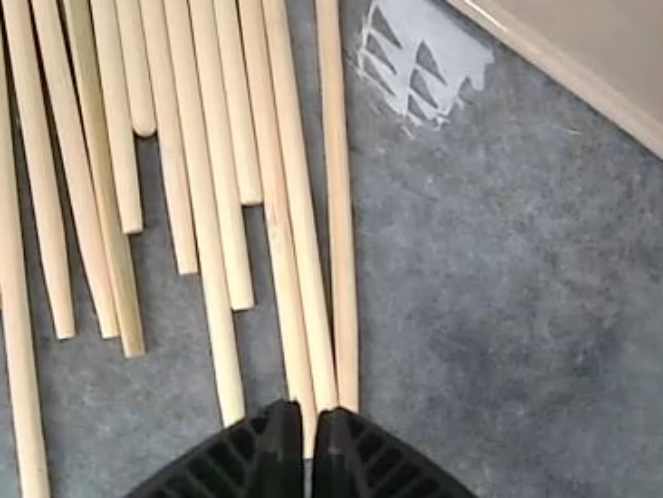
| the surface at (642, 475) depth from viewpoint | 0.191 m |
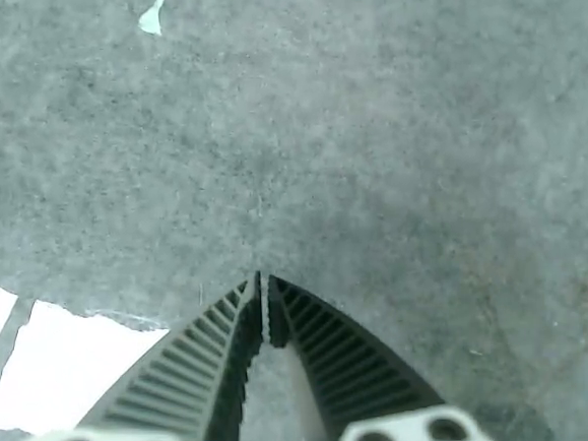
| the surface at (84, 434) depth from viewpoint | 0.072 m |
